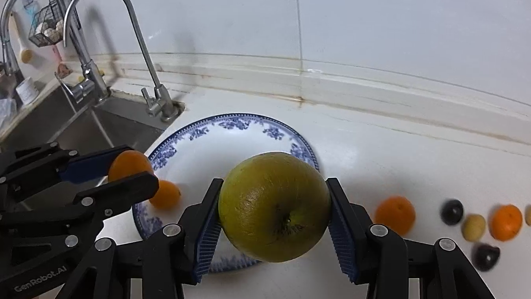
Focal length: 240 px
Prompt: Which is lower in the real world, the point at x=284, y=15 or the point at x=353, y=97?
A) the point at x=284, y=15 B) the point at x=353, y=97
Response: B

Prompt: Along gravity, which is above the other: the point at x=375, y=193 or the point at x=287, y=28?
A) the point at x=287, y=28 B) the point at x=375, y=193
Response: A

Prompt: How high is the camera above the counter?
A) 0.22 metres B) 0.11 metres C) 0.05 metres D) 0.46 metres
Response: A

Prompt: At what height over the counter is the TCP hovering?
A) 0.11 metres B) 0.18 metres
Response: A

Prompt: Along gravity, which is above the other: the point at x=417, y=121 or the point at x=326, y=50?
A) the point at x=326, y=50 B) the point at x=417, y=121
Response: A

